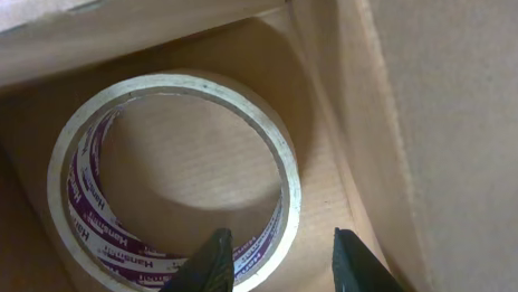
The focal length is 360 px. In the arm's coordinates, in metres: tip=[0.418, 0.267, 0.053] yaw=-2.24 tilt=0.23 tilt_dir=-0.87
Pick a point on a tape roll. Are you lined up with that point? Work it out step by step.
Tape roll: at (70, 181)
Where the gripper would land: (280, 194)
Error right in the picture ≈ -0.077 m
Error up in the picture ≈ 0.001 m
Picture right, in the arm's axes = (cos(yaw), sin(yaw)) = (cos(-2.24), sin(-2.24)) = (-0.620, -0.784)
Picture up, in the arm's axes = (-sin(yaw), cos(yaw)) = (0.784, -0.620)
Move = error right * picture right + error up * picture up = -0.077 * (-0.620, -0.784) + 0.001 * (0.784, -0.620) = (0.049, 0.060) m
Goal = tip + move = (0.418, 0.267) + (0.049, 0.060) = (0.467, 0.327) m
Distance to move = sqrt(0.049^2 + 0.060^2) = 0.077 m
Lined up (within 0.02 m)? 0.077 >= 0.02, so no
